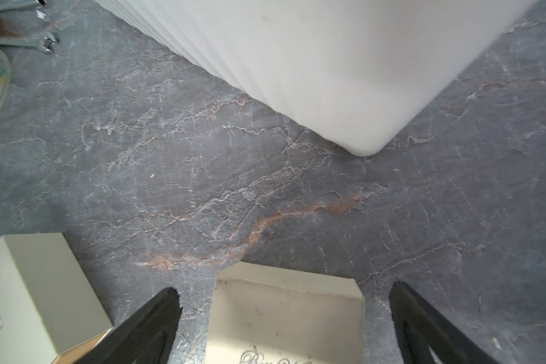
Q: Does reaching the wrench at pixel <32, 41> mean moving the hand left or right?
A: Left.
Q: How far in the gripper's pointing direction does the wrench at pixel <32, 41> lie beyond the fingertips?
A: 20.5 centimeters.
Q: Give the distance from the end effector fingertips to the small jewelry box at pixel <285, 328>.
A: 2.1 centimeters.
